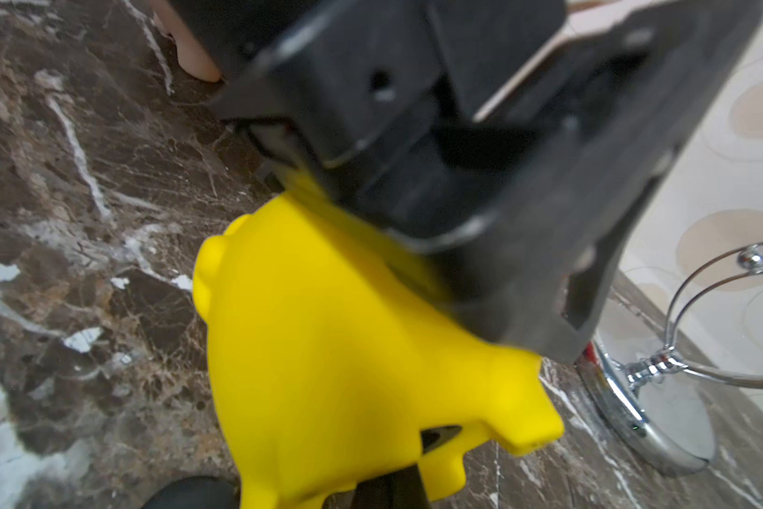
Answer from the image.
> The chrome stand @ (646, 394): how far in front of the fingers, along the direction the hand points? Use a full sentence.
Projected onto the approach axis, the distance from the fingertips to the chrome stand @ (646, 394) comes to 4.9 inches.
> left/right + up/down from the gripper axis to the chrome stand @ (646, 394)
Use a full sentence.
The in-plane displacement from the gripper axis to the chrome stand @ (646, 394) amounts to 8.1 inches right and 4.1 inches down.
